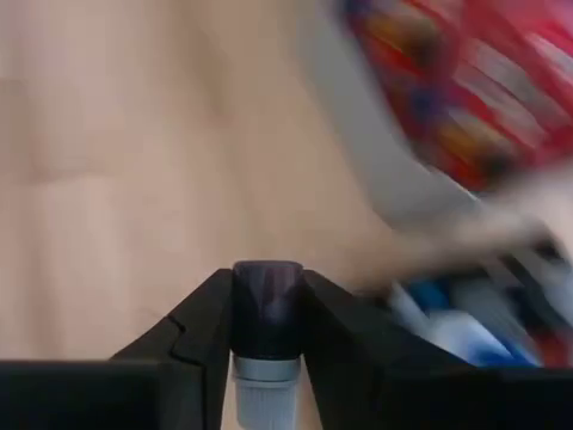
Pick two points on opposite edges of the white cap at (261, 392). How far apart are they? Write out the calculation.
Physical size: about 1.4 cm
Endpoints: (236, 392), (295, 392)
Size in pixels = 295 - 236 = 59 px
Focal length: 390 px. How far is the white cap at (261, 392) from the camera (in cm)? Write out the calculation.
Distance = focal length * physical size / size in pixels = 390 * 1.4 / 59 = 9.3 cm
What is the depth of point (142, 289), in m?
0.228
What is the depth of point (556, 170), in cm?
18.4
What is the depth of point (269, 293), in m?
0.093
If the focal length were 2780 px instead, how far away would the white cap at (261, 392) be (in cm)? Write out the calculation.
Distance = focal length * physical size / size in pixels = 2780 * 1.4 / 59 = 66.0 cm
